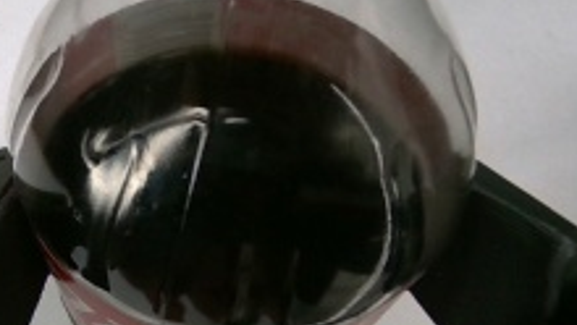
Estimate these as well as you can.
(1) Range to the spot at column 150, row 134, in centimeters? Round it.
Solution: 7 cm
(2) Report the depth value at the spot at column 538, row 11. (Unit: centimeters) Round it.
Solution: 33 cm
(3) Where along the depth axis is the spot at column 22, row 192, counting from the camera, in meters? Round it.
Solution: 0.08 m
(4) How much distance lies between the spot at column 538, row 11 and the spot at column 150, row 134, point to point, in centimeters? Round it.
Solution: 30 cm
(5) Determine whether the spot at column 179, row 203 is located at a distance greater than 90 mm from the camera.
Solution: No
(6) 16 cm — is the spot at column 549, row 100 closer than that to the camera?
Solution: No
